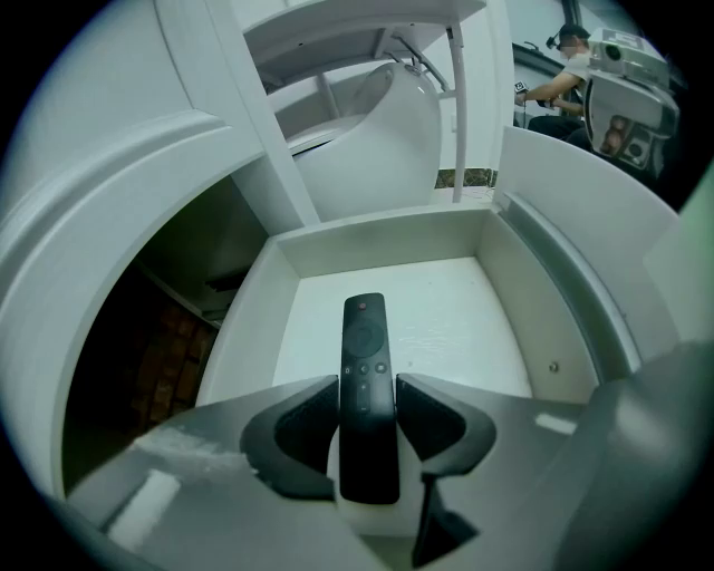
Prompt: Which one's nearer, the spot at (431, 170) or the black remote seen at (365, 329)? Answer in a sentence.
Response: Of the spot at (431, 170) and the black remote seen at (365, 329), the one in front from the camera's view is the black remote seen at (365, 329).

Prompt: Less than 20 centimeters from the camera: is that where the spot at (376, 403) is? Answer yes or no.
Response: yes

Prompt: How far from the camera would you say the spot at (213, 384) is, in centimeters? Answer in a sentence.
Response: Seen from the camera, the spot at (213, 384) lies at a depth of 7.6 centimeters.

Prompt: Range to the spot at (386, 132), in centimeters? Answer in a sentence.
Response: The distance between the lens and the spot at (386, 132) is 33.7 centimeters.

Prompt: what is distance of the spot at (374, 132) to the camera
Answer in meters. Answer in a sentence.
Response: The depth of the spot at (374, 132) is 0.329 meters.

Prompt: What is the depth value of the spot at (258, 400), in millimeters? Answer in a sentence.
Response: The distance between the lens and the spot at (258, 400) is 64 millimeters.

